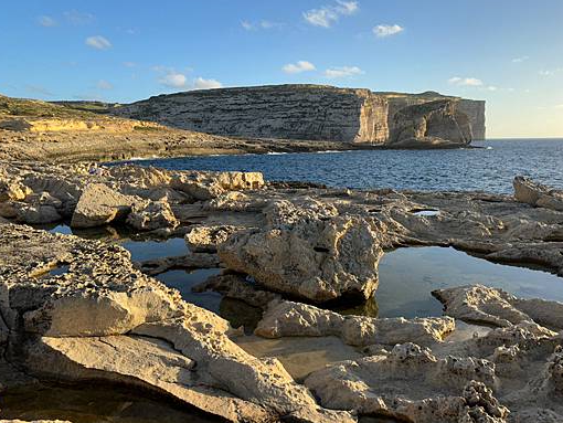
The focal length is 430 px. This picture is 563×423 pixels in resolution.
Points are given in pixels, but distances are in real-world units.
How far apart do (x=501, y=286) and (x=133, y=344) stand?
29.6 feet

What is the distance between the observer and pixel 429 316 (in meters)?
9.06

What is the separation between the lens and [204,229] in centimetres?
1395

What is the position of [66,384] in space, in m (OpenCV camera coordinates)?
(-3.01, 2.43, 6.11)

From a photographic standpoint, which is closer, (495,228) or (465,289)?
(465,289)

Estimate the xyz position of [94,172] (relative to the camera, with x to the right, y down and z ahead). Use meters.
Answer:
(-11.56, -2.39, 26.73)

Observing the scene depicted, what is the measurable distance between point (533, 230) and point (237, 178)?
54.1 feet

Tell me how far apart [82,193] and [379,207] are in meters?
12.5

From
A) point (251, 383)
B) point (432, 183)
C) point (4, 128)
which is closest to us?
point (251, 383)

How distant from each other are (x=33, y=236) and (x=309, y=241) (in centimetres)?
687

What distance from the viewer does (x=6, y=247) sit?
9.79m

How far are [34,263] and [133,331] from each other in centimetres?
332

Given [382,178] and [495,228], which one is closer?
[495,228]

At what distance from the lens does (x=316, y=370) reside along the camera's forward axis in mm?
6618

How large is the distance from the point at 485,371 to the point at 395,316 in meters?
3.41

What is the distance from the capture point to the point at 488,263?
42.5ft

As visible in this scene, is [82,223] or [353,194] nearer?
[82,223]

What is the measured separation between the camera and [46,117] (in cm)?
6232

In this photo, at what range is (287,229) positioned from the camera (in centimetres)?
1014

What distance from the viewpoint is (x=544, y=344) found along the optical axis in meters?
6.43

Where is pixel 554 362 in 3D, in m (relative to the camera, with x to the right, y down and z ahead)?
(3.53, 1.95, 5.56)

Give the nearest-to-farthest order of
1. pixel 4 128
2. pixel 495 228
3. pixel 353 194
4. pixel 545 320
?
pixel 545 320 < pixel 495 228 < pixel 353 194 < pixel 4 128

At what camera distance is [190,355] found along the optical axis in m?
6.32
